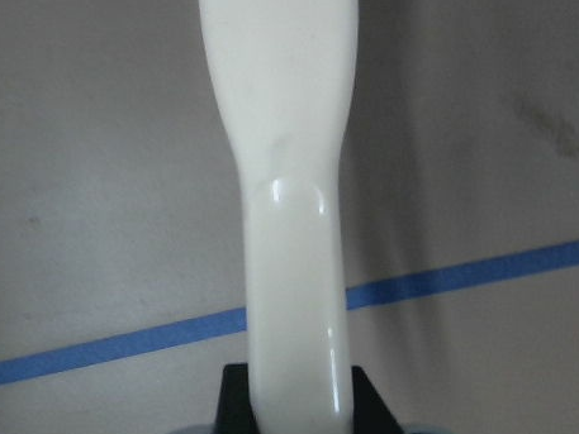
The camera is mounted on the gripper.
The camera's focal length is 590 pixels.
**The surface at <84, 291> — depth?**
24.7 cm

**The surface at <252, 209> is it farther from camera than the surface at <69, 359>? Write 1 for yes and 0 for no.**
0

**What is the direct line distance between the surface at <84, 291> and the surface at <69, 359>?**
3.1 cm

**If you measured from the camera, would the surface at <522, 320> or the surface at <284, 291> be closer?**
the surface at <284, 291>

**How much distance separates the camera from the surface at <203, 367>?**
25.3 cm

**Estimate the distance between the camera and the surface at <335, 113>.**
14.4 cm

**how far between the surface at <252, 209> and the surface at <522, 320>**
15.9 cm

